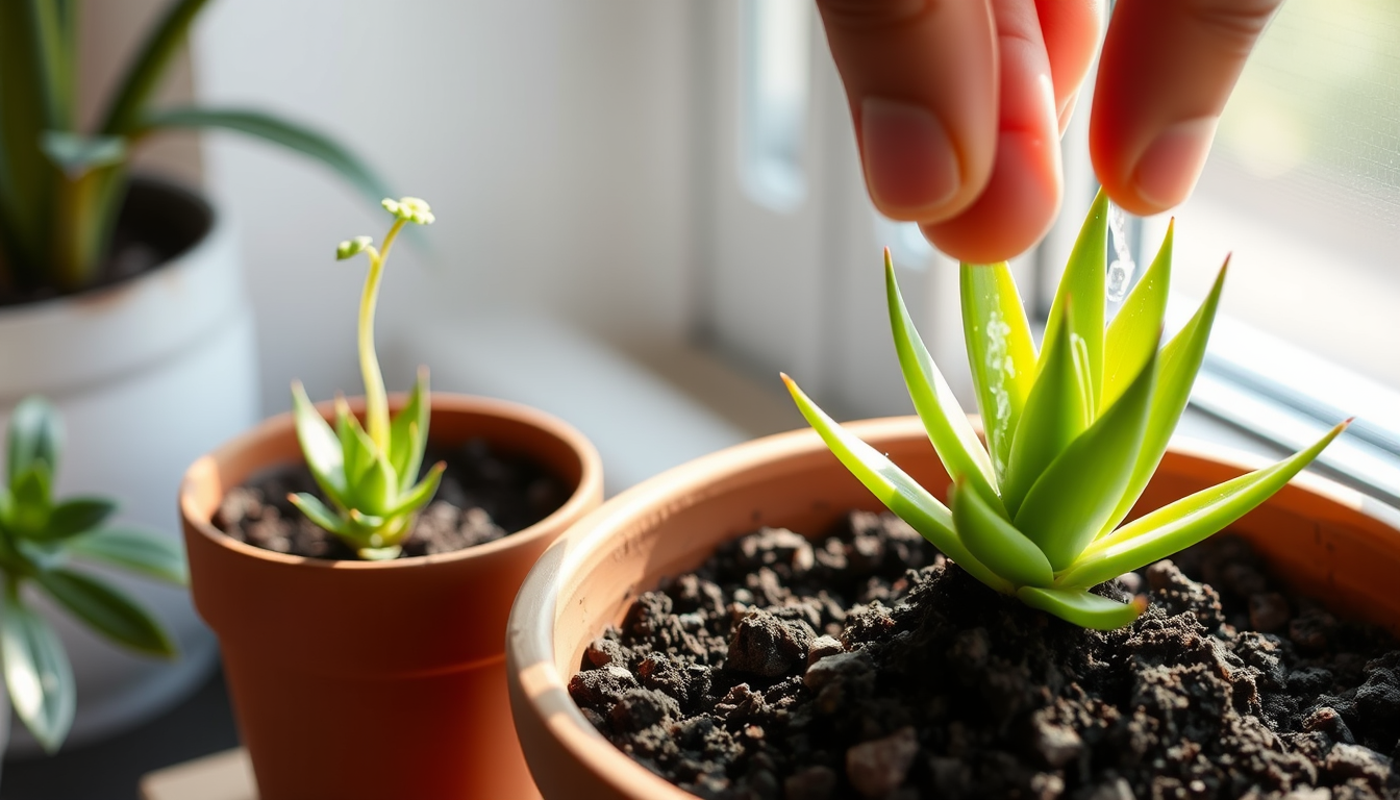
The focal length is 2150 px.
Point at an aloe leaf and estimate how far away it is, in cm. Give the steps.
Position in the image: (1188, 519)
Edge pixels: (1056, 583), (1347, 423)
Size in the image = √((1347 - 1056)² + (583 - 423)²) = 332 px
Physical size ≈ 3.9 cm
Depth = focal length · physical size / size in the image = 2150 · 3.9 / 332 = 25.3 cm
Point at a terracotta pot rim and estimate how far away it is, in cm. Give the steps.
Position in the image: (894, 429)
Edge pixels: (572, 534), (1397, 513)
Size in the image = √((1397 - 572)² + (534 - 513)²) = 825 px
Physical size ≈ 11.4 cm
Depth = focal length · physical size / size in the image = 2150 · 11.4 / 825 = 29.7 cm
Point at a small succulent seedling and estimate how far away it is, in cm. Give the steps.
Position in the image: (1056, 438)
Edge pixels: (833, 450), (1346, 425)
Size in the image = √((1346 - 833)² + (450 - 425)²) = 514 px
Physical size ≈ 6.1 cm
Depth = focal length · physical size / size in the image = 2150 · 6.1 / 514 = 25.5 cm
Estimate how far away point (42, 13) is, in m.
0.435
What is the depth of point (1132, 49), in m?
0.228
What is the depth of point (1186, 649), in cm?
25.7
